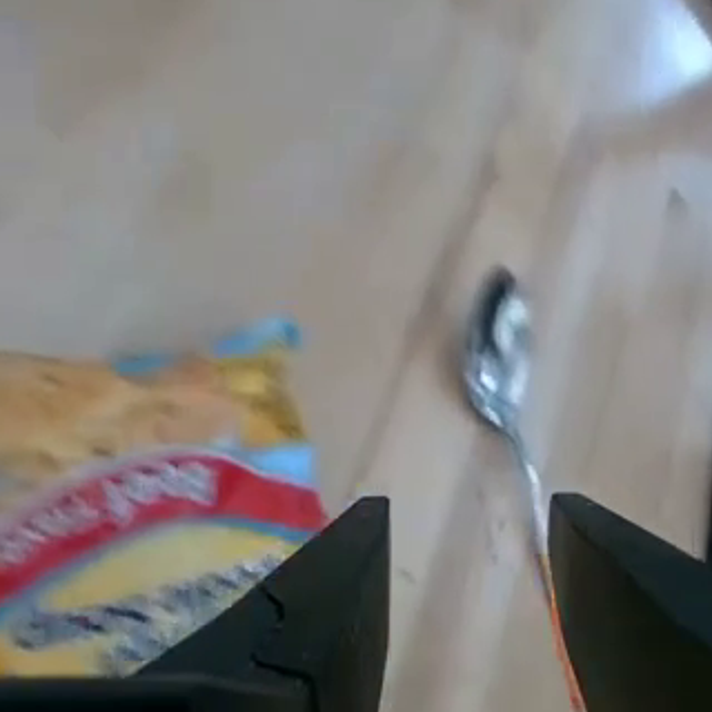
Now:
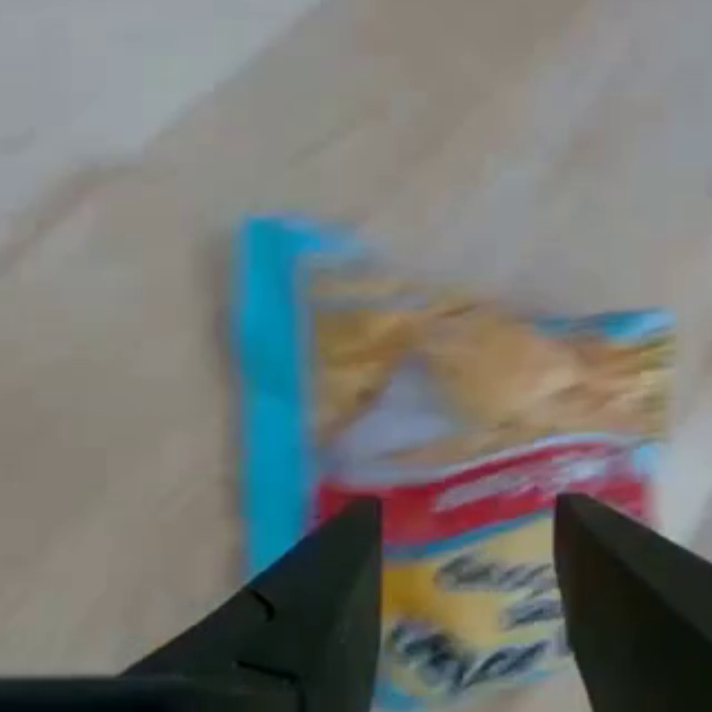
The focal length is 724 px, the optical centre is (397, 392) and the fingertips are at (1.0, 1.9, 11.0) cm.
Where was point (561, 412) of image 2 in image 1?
[117, 438]
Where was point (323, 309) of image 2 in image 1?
out of view
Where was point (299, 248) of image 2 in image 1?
out of view
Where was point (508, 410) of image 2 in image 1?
[46, 450]
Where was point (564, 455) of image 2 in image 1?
[129, 477]
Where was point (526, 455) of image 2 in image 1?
[82, 488]
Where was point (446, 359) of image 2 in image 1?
out of view
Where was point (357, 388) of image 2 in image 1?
out of view
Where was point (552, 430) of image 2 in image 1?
[109, 457]
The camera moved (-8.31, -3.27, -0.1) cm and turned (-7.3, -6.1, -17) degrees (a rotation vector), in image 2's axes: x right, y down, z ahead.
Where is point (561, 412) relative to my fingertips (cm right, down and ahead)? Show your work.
Same point in image 1: (117, 438)
Lens distortion: small
Corrected for the turn = (117, 438) rotated by (7.3, 6.1, 17) degrees = (212, 276)
Shift in x = 212 - 561 = -349 px
Pixels from centre = 212 - 397 = -185 px
Depth = (focal length * move right - pixels from centre * move ahead) / shift = (724 * (-8.31) - (-185) * (-0.1)) / (-349) = (-6016.44 - 18.5) / (-349) = -6034.94 / (-349) = 17.3 cm
Right of the camera = (x - centre x) * depth / focal length = (561 - 397) * 17.3 / 724 = 3.9 cm
Down from the camera = (y - centre y) * depth / focal length = (412 - 392) * 17.3 / 724 = 0.5 cm
From the fingertips = (right, down, depth) - fingertips = (3.9, 0.5, 17.3) - (1.0, 1.9, 11.0) = (2.9, -1.4, 6.3) cm
If I closed now, would that point be between the fingertips? no
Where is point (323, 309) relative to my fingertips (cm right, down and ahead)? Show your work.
Same point in image 1: out of view, so can't triangulate
Estimated depth ~ 15.9 cm
Right of the camera = (x - centre x) * depth / focal length = (323 - 397) * 15.9 / 724 = -1.6 cm
Down from the camera = (y - centre y) * depth / focal length = (309 - 392) * 15.9 / 724 = -1.8 cm
From the fingertips = (right, down, depth) - fingertips = (-1.6, -1.8, 15.9) - (1.0, 1.9, 11.0) = (-2.6, -3.7, 4.9) cm
If I closed now, would that point be between the fingertips? no
